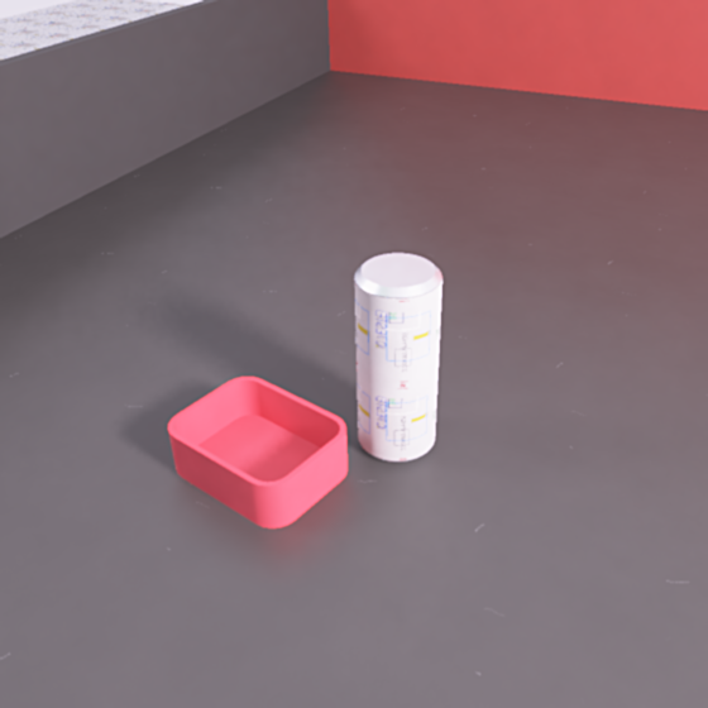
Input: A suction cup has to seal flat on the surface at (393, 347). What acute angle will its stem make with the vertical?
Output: 90°
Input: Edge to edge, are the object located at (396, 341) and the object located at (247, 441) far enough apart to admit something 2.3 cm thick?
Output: no
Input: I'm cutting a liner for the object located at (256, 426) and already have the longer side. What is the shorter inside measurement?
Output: 7.3 cm
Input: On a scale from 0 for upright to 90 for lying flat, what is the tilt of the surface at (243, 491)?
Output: 0°
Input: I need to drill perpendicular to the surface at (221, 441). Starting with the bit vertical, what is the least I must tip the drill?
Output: 0°
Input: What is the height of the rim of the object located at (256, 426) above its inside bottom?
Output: 3.1 cm
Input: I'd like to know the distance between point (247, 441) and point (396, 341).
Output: 14.2 cm
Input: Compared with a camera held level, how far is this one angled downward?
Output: 34°
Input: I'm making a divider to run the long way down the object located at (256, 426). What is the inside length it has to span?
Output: 9.6 cm
